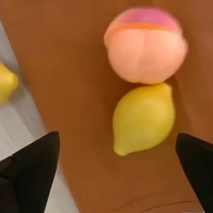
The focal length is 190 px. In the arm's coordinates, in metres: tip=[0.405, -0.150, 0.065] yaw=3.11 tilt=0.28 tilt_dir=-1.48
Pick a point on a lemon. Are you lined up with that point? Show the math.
Lemon: pixel (142, 119)
Going straight down, the gripper lands at: (113, 128)
Offset right in the image ≈ 0.020 m
Offset up in the image ≈ 0.009 m
Image right, in the arm's axes = (cos(yaw), sin(yaw)) = (cos(3.11), sin(3.11)) = (-1.000, 0.032)
Image up, in the arm's axes = (-sin(yaw), cos(yaw)) = (-0.032, -1.000)
Move = offset right * image right + offset up * image up = 0.020 * (-1.000, 0.032) + 0.009 * (-0.032, -1.000) = (-0.020, -0.008) m
New position = tip + move = (0.405, -0.150) + (-0.020, -0.008) = (0.385, -0.158) m
Length of the move = sqrt((-0.020)^2 + (-0.008)^2) = 0.022 m
Lined up (within 0.02 m)? 0.022 >= 0.02, so no
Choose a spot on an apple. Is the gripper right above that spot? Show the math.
Apple: pixel (146, 45)
Going straight down, the gripper lands at: (113, 128)
Offset right in the image ≈ 0.019 m
Offset up in the image ≈ 0.057 m
Image right, in the arm's axes = (cos(yaw), sin(yaw)) = (cos(3.11), sin(3.11)) = (-1.000, 0.032)
Image up, in the arm's axes = (-sin(yaw), cos(yaw)) = (-0.032, -1.000)
Move = offset right * image right + offset up * image up = 0.019 * (-1.000, 0.032) + 0.057 * (-0.032, -1.000) = (-0.021, -0.056) m
New position = tip + move = (0.405, -0.150) + (-0.021, -0.056) = (0.384, -0.206) m
Length of the move = sqrt((-0.021)^2 + (-0.056)^2) = 0.060 m
Lined up (within 0.02 m)? 0.060 >= 0.02, so no
